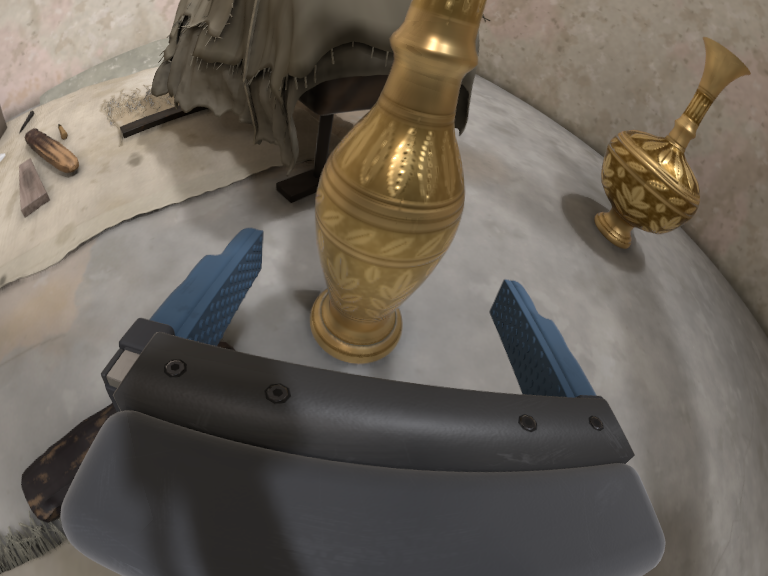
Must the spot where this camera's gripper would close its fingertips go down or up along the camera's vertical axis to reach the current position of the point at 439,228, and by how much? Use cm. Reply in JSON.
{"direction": "up", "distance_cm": 2.4}

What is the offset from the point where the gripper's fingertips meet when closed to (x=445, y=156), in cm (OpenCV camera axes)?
(2.9, -5.6, 0.1)

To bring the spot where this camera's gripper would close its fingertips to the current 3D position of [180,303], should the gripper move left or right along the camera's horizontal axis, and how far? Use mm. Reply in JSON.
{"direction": "left", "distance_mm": 59}

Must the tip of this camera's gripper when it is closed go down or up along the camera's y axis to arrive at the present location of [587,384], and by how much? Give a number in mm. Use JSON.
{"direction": "down", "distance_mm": 39}

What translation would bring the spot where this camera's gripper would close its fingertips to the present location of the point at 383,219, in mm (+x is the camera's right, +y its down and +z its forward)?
(0, -26, 7)

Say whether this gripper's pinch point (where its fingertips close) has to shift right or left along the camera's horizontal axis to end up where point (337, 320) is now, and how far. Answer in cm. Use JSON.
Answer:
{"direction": "left", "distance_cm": 3.7}

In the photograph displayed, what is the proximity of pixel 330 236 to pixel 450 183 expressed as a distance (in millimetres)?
69

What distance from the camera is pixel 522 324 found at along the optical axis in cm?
12.9

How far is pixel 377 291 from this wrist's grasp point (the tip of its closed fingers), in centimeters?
5.1

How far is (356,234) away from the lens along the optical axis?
16.9cm

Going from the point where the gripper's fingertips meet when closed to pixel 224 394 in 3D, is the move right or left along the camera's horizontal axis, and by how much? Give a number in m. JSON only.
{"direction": "left", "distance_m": 0.028}

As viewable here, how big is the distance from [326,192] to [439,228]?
0.201 feet

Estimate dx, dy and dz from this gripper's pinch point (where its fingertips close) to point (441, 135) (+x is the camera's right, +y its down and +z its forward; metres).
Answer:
(0.027, -0.064, -0.006)

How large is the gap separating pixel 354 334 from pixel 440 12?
0.227 meters

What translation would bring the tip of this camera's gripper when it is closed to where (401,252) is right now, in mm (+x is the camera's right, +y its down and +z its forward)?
(9, -11, 20)

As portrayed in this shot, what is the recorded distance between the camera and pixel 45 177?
327 millimetres

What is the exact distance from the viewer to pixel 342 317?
0.847 ft

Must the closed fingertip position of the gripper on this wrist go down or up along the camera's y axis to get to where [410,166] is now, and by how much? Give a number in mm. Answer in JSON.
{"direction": "up", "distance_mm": 49}

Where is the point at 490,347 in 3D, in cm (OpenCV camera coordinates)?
(10.4, 5.8, 32.0)

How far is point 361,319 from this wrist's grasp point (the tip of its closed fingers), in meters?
0.101
